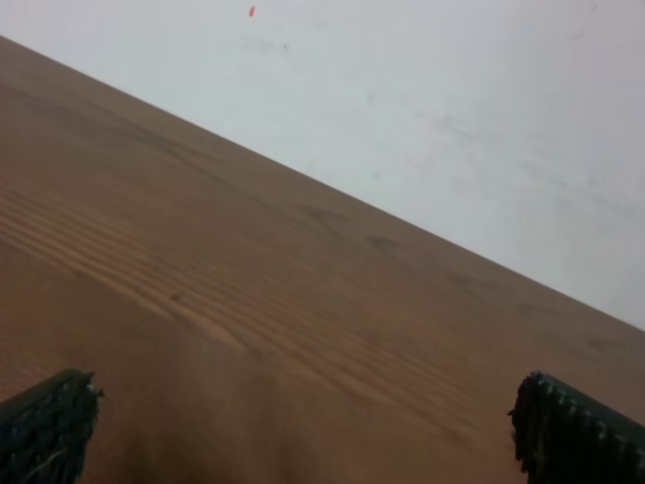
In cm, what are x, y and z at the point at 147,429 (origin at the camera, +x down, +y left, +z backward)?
(10.6, 9.9, -24.1)

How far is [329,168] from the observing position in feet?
1.992

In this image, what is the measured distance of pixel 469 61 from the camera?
527 mm

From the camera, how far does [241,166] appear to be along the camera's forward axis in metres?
0.559

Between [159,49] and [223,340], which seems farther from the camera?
[159,49]

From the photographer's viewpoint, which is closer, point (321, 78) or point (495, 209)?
point (321, 78)

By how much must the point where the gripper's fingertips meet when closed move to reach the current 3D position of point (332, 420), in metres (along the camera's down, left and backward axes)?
(0.089, -0.010, -0.205)

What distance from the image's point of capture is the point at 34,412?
7.4cm

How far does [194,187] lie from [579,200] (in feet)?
1.625

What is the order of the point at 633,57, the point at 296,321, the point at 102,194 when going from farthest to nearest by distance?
the point at 633,57 > the point at 102,194 > the point at 296,321

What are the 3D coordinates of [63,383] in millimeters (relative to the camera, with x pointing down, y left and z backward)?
(28, 51, -83)

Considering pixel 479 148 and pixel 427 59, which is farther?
pixel 479 148

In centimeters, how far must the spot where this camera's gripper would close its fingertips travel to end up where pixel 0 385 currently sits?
21.9

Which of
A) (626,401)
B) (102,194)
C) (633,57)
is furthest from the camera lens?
(633,57)

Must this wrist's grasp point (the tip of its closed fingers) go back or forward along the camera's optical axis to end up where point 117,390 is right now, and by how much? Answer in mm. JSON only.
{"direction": "forward", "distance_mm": 157}

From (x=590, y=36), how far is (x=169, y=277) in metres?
0.528

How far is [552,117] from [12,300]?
58.7 centimetres

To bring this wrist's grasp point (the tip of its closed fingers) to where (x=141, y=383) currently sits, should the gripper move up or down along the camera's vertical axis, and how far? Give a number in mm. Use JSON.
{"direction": "down", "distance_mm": 53}

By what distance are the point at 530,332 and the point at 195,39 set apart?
0.544 m

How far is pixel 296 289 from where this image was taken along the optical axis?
400 mm

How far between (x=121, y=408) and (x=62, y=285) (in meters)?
0.105

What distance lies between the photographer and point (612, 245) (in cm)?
61.1

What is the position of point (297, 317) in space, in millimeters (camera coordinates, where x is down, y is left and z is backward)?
(64, 21, -368)

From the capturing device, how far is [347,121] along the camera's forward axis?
0.575 meters

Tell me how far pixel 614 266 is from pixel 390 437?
0.496 meters

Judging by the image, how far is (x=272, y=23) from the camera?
1.747 feet

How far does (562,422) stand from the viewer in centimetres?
8.3
